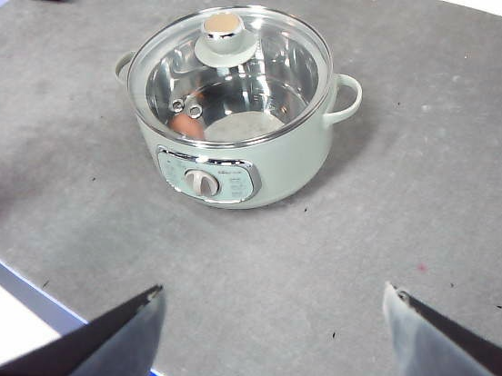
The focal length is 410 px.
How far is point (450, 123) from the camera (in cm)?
59.1
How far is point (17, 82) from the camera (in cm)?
68.0
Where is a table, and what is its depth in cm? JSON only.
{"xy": [440, 228], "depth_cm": 50.5}
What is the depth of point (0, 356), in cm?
44.3
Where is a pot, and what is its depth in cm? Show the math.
Position in the image: (285, 154)
Opposite edges: (154, 163), (325, 41)
Apparent size = sqrt((325 - 154)**2 + (163 - 41)**2) = 210 px
Physical size ~ 24.7 cm
Depth = focal length * physical size / apparent size = 410 * 24.7 / 210 = 48.2 cm
